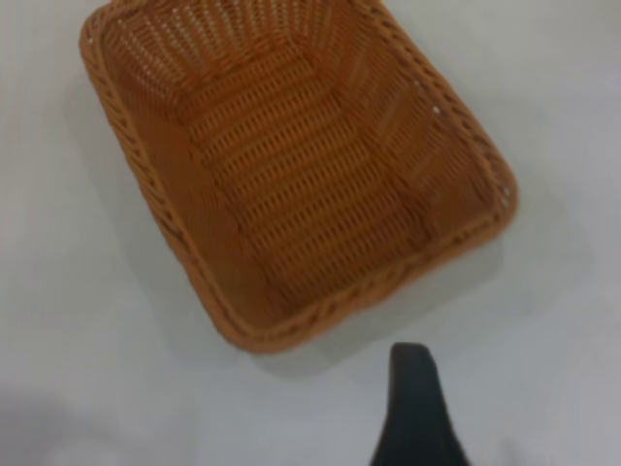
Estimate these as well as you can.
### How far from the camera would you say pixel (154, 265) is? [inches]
17.6 in

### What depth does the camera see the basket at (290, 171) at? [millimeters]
448 mm

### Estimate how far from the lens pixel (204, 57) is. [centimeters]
46.4 cm

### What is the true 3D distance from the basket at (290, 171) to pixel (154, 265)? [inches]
4.9 in

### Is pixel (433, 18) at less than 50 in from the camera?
yes

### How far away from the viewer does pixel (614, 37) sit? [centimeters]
48.6 cm

